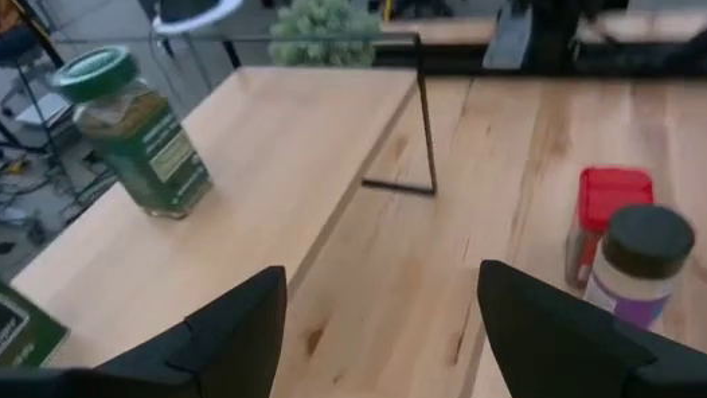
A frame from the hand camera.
The green-lidded jar located at (129, 125) is at a depth of 25.0 centimetres.
The real width of the green-lidded jar located at (129, 125) is roughly 4.9 centimetres.
